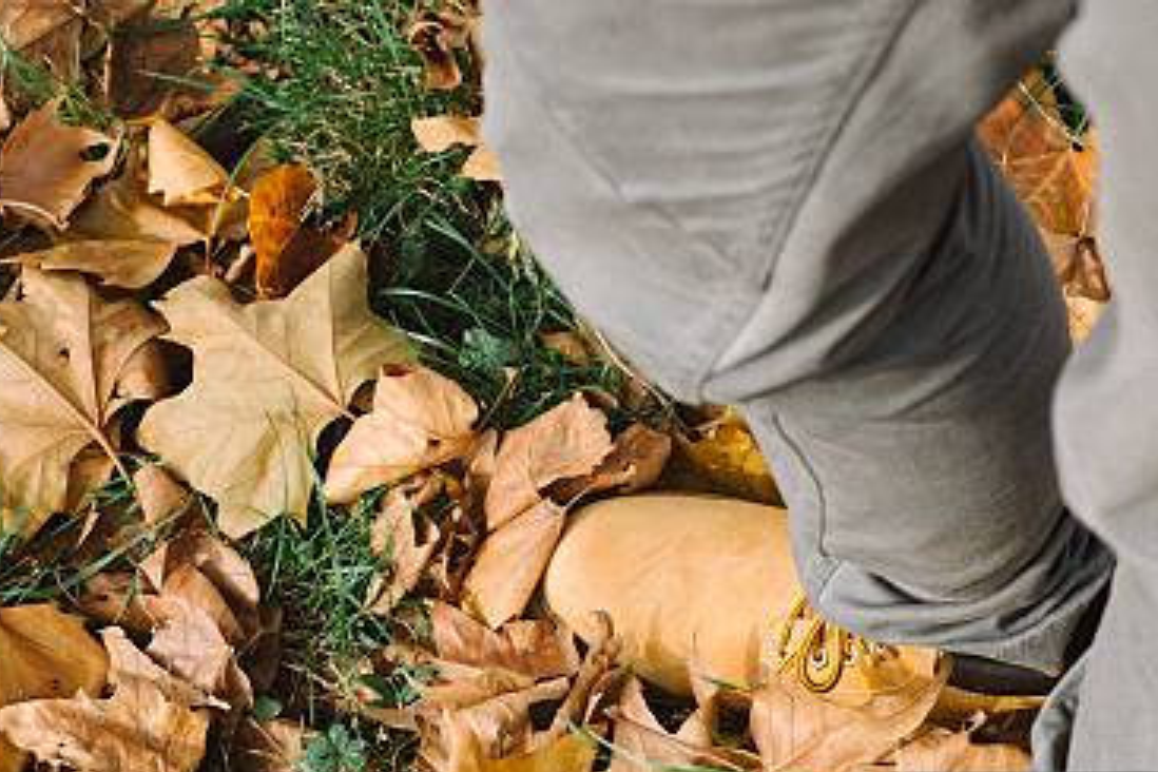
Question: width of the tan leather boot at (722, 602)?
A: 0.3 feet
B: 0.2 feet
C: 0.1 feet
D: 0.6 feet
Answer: A: 0.3 feet

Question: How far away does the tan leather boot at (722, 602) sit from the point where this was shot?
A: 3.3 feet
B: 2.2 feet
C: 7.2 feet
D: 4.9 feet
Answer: D: 4.9 feet

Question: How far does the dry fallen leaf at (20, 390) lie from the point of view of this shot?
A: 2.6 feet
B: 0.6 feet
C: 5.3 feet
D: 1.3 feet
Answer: C: 5.3 feet

